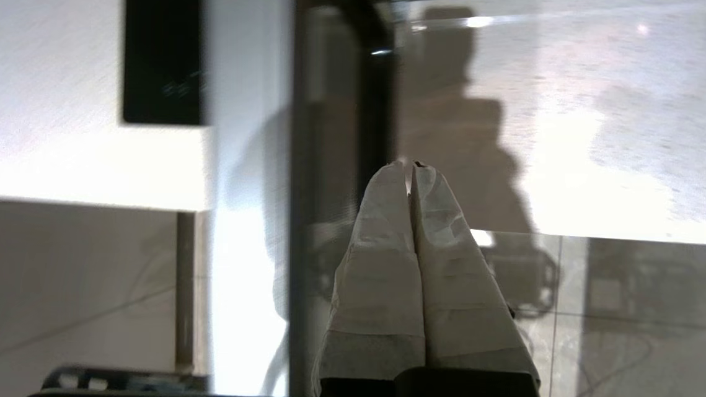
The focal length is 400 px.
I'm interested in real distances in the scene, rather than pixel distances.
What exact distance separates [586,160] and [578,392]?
1.04 m

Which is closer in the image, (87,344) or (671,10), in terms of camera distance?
(671,10)

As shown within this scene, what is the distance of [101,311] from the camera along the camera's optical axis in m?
1.04

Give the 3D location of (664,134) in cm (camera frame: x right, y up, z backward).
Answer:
(28.3, 5.8, -35.0)

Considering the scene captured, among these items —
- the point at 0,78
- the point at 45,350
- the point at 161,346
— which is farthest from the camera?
the point at 161,346

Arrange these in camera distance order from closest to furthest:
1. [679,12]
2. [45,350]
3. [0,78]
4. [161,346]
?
[679,12] < [0,78] < [45,350] < [161,346]

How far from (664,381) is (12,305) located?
1582 mm

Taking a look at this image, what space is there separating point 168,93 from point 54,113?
17.4 cm

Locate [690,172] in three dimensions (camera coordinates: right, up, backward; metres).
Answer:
(0.305, 0.023, -0.347)

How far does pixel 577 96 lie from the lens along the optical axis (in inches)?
14.45

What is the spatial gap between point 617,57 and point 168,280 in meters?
1.25

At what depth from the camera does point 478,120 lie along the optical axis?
0.39 metres

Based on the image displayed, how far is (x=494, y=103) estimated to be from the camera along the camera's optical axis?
387mm

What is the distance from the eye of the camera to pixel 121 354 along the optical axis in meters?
1.08

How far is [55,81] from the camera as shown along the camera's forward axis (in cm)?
52.2

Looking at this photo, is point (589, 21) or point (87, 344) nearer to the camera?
point (589, 21)

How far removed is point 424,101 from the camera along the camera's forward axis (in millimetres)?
405

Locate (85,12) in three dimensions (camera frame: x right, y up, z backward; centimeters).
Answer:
(-32.9, 22.9, -50.2)

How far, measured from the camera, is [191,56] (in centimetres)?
46.6

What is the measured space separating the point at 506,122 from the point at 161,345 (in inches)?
47.46

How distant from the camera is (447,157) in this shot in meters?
0.41

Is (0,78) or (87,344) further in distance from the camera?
(87,344)
